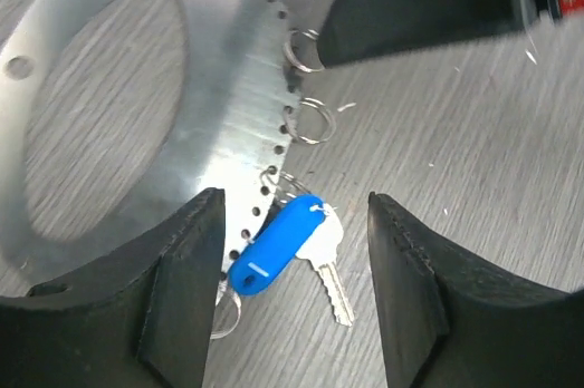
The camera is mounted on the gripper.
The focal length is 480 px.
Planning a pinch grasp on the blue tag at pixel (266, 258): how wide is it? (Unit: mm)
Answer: About 16mm
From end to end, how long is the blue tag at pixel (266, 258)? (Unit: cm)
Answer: About 4.9cm
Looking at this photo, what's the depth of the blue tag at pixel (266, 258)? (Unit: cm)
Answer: About 18.9cm
